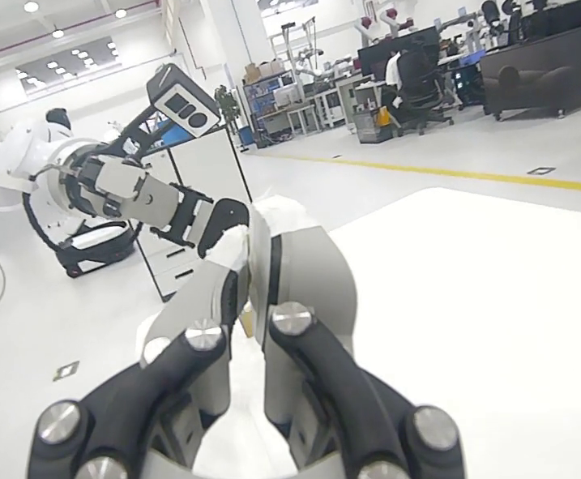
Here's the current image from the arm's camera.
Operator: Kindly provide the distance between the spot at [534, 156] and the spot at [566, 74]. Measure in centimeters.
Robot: 108.2 cm
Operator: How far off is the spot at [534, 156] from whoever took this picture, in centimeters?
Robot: 275.3 cm
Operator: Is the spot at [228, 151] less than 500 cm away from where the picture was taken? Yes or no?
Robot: Yes
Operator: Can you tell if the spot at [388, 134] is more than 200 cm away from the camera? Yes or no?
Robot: Yes
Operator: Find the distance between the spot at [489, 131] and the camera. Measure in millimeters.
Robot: 3655 mm
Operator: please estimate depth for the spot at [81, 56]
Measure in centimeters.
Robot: 518.3 cm
